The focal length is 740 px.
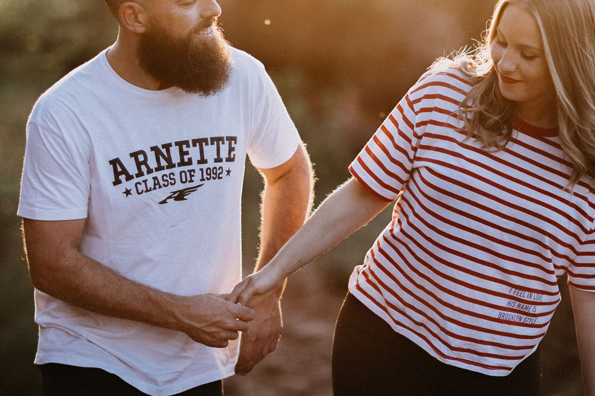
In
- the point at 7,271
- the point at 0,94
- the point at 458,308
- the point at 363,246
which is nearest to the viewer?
the point at 458,308

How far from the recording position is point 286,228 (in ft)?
8.74

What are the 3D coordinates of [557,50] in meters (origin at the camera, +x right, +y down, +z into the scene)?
(0.71, -0.40, 1.97)

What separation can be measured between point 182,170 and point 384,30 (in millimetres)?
10113

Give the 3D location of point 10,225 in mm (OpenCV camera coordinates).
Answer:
(-2371, 217, 6272)

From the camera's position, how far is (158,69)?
2255 mm

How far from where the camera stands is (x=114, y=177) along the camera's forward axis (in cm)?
223

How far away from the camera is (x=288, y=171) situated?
2.71 m

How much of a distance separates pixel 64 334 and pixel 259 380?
3781mm

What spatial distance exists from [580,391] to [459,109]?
3.09m

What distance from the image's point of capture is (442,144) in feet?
6.92

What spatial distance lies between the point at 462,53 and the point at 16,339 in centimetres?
376

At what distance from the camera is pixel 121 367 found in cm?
228

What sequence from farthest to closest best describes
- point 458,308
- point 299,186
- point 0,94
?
point 0,94
point 299,186
point 458,308

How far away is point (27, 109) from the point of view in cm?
1009

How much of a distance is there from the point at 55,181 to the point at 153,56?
0.47 metres

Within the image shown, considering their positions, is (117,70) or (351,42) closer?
(117,70)

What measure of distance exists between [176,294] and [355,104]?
32.2ft

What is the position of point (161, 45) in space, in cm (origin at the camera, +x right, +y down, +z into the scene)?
(-41, -46, 225)

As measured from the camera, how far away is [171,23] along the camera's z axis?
2265 mm

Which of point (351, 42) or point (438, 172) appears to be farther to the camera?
point (351, 42)

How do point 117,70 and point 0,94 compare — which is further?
point 0,94

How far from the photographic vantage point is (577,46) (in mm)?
1966
